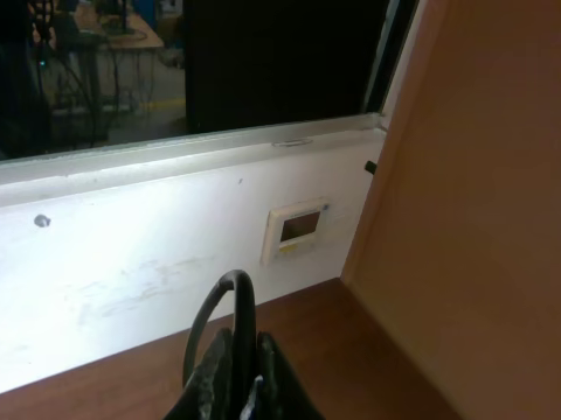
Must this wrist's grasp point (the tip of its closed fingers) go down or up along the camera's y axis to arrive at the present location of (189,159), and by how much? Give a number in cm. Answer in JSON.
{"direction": "up", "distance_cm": 10.6}

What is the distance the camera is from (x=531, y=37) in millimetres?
501

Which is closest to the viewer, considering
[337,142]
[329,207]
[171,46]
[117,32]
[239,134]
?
[117,32]

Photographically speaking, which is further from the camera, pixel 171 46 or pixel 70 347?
pixel 70 347

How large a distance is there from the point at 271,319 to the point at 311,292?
12.7cm

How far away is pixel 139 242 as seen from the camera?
54.5cm

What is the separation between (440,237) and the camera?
0.676 m

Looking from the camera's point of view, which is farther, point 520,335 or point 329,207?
point 329,207

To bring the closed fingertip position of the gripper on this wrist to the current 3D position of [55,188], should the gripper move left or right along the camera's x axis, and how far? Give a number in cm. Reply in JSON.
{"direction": "left", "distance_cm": 26.4}

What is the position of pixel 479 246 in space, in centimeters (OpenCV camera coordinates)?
(30.8, 5.7, 61.7)

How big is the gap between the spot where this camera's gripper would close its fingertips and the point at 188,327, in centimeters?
70.0

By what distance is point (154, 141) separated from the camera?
0.519 m

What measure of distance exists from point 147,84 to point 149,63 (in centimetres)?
2.8

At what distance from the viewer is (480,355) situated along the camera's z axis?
653 millimetres

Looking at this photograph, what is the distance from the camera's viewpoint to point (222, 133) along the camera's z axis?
570 mm

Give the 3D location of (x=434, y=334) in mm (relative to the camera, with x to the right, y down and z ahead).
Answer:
(283, 231, 727)

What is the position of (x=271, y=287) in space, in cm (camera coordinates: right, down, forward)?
(-2.0, 16.5, 80.7)

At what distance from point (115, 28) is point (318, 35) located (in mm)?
305

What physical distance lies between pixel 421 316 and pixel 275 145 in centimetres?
43.6

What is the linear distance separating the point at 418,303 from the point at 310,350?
22.8 centimetres

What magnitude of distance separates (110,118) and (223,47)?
0.612 ft

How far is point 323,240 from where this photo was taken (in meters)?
0.789

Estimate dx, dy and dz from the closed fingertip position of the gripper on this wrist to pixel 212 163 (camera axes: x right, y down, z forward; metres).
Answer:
(-0.091, -0.101, 0.447)

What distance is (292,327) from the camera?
795mm

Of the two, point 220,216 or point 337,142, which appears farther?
point 337,142

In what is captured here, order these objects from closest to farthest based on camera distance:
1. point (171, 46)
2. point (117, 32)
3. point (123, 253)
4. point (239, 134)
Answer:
point (117, 32)
point (171, 46)
point (123, 253)
point (239, 134)

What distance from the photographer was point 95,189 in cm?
45.9
